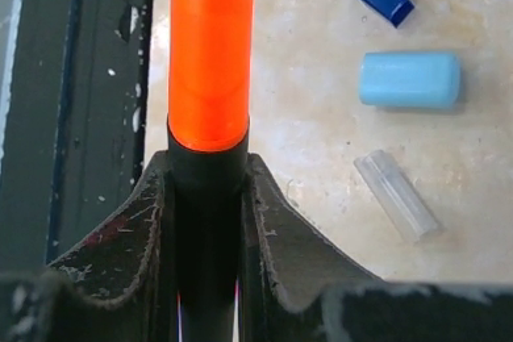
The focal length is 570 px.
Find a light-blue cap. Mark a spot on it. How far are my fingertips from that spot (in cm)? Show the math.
Where the fingertips would meet: pixel (214, 168), depth: about 14.9 cm
Light-blue cap: pixel (408, 79), depth: about 23.9 cm
Ahead = object depth - fingertip depth = 23.9 - 14.9 = 9.0 cm
Right of the fingertips: about 7.9 cm
Down from the fingertips: about -2.5 cm
Straight-line distance = sqrt(ahead^2 + right^2 + down^2) = sqrt(9.0^2 + 7.9^2 + (-2.5)^2) = 12.2 cm
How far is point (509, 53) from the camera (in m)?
0.237
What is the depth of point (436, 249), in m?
0.234
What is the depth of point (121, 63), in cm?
35.4
